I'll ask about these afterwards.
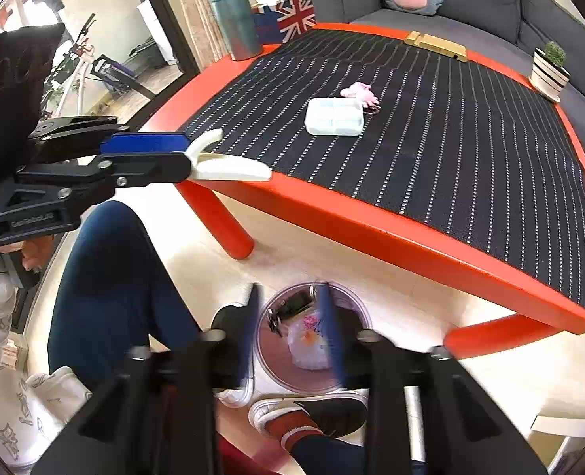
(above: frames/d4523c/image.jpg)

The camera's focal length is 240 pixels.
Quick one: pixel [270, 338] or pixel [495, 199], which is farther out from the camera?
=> I think pixel [270, 338].
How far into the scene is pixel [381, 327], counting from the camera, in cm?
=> 56.1 centimeters from the camera.
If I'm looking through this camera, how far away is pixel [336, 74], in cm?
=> It's 27.9 centimeters away.
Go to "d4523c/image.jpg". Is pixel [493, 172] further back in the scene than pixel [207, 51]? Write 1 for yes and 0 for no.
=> 0
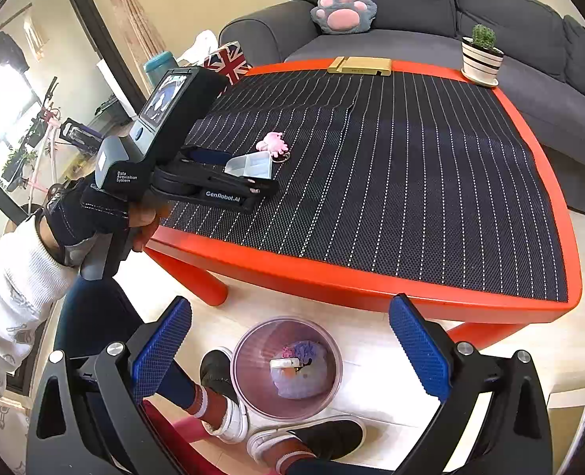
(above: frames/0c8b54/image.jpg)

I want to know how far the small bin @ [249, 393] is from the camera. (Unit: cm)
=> 40.3 centimeters, roughly.
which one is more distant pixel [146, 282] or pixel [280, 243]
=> Pixel [146, 282] is farther.
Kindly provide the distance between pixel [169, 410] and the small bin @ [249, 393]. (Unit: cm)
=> 40.9 centimeters
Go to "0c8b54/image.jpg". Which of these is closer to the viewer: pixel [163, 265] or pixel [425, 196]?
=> Pixel [425, 196] is nearer.
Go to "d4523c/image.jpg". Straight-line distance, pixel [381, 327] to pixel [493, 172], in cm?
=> It's about 48.5 centimeters.
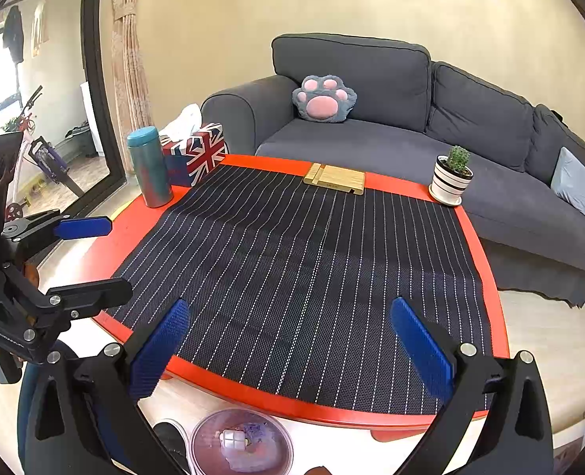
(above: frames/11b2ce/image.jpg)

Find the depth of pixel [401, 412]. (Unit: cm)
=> About 19.1 centimeters.
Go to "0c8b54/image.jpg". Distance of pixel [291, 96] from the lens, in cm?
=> That's 37.6 centimeters.
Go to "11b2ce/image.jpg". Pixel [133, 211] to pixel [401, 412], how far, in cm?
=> I'd say 56.7 centimeters.
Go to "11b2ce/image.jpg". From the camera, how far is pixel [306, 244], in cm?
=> The depth is 36.6 centimeters.
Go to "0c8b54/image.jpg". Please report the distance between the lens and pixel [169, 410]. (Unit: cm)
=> 54.7 centimeters, roughly.
